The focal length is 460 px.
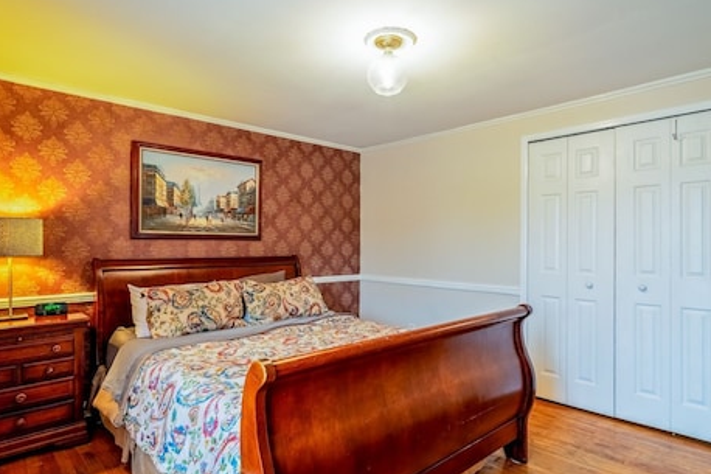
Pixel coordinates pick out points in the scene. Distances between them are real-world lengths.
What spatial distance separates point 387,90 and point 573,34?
3.20 feet

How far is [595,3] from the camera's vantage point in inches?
81.7

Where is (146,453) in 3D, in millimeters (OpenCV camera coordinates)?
(-1025, 1064, 2202)

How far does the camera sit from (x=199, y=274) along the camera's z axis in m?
3.67

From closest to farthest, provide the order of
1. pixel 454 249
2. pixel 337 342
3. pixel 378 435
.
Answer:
pixel 378 435
pixel 337 342
pixel 454 249

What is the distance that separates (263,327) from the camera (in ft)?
10.5

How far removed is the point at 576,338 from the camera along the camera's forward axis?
3.39 meters

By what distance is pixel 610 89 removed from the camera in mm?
3154

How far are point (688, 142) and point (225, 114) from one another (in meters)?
3.28

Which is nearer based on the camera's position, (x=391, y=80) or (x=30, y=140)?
(x=391, y=80)

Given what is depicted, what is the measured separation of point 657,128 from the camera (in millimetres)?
3046

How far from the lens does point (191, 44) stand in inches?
98.8

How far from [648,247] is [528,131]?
1258 mm

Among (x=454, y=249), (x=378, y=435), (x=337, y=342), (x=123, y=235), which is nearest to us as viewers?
(x=378, y=435)

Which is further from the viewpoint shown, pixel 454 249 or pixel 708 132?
pixel 454 249

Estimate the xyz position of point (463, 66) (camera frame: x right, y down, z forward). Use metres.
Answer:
(0.64, -1.00, 2.76)

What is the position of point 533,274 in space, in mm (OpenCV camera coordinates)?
(1427, 305, 3630)

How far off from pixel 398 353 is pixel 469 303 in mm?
2286

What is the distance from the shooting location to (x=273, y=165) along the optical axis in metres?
4.27

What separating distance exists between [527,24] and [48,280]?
326 centimetres

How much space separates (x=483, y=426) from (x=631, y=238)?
1794 mm

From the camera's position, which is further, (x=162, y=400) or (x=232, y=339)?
(x=232, y=339)

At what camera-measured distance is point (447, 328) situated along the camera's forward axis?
2.10 metres
